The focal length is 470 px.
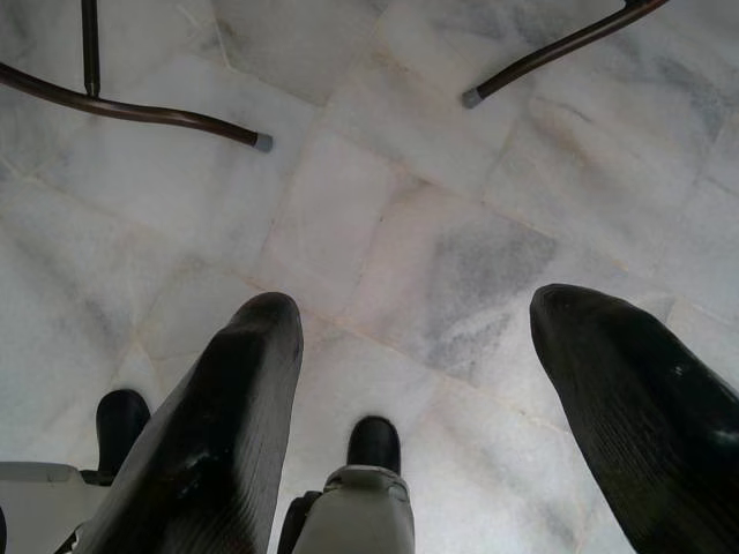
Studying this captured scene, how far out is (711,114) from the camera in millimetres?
731

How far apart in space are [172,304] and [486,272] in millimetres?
455

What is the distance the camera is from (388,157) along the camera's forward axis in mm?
713

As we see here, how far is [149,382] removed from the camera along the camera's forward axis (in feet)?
2.125

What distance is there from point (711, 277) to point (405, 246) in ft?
1.480

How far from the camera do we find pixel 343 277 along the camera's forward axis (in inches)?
26.60

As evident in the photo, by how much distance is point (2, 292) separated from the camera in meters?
0.672

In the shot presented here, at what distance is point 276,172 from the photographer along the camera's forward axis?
2.320 ft

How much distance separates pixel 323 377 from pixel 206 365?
1.959 feet

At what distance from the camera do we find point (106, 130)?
72.3 centimetres

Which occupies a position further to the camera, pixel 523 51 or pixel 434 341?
pixel 523 51

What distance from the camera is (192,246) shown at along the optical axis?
0.684 m

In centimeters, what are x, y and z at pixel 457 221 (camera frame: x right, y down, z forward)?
(13.0, -7.3, 69.2)

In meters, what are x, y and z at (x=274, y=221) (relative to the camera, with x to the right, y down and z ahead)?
(-0.142, -0.073, 0.692)

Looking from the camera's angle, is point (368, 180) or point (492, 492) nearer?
point (492, 492)

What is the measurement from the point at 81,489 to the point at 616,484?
474mm
